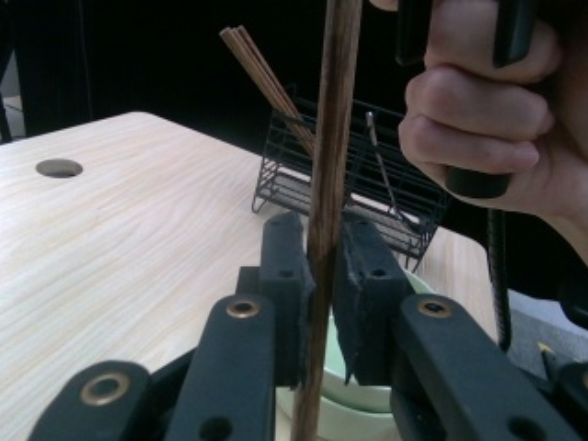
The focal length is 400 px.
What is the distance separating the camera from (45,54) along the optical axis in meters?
1.29

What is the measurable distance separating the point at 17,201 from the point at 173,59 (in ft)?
3.45

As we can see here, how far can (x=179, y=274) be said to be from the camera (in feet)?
1.18

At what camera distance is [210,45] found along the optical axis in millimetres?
1214

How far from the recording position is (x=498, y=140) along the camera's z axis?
14.5cm

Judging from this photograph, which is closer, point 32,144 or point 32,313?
point 32,313

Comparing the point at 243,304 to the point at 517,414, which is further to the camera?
the point at 243,304

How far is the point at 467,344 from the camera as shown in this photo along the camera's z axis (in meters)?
0.06

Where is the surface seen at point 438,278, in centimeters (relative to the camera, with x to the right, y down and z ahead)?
(16.9, 6.8, 47.5)

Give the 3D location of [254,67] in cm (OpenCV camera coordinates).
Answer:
(-3.9, -14.9, 38.5)

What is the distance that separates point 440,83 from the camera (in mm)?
138

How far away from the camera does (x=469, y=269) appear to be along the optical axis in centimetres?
51.4

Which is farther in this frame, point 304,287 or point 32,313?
point 32,313

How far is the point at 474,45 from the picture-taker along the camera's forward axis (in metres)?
0.13

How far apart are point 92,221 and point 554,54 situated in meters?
0.39

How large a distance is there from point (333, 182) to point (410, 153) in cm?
8.0

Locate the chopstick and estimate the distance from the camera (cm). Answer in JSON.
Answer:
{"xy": [335, 111], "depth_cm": 8.6}

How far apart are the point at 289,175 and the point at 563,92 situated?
0.42 metres
